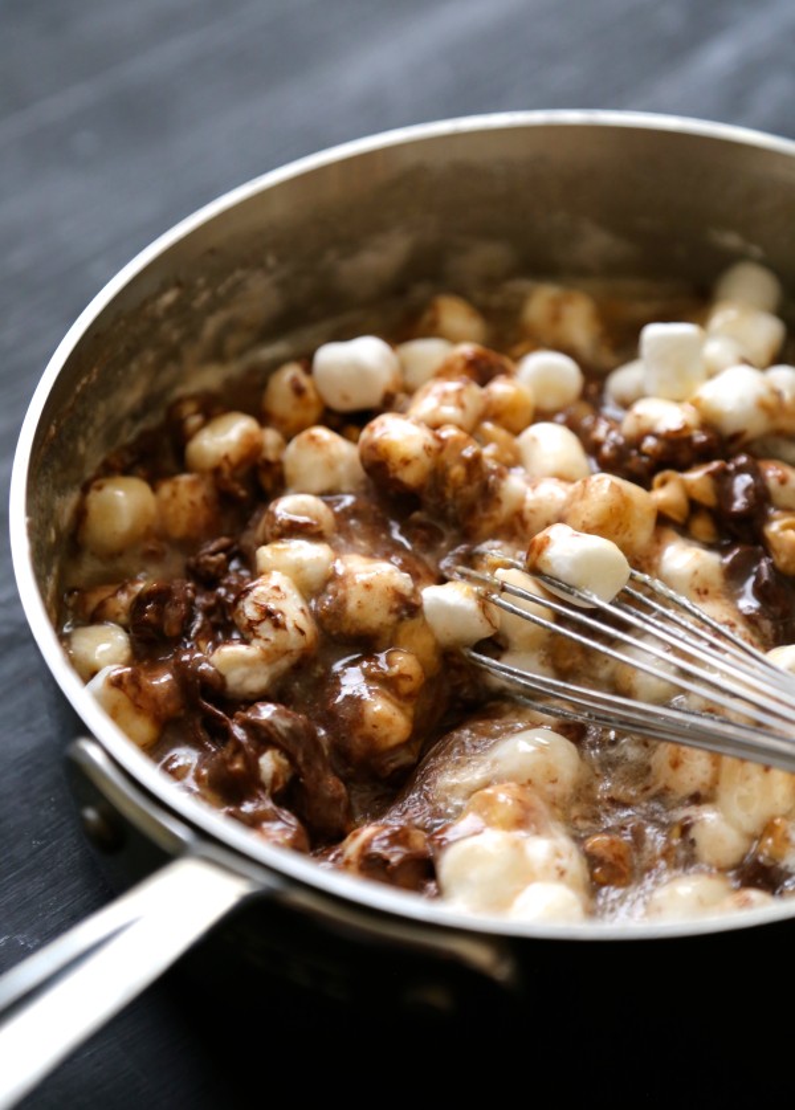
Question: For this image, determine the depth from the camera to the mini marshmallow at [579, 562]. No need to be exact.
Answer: roughly 29 centimeters

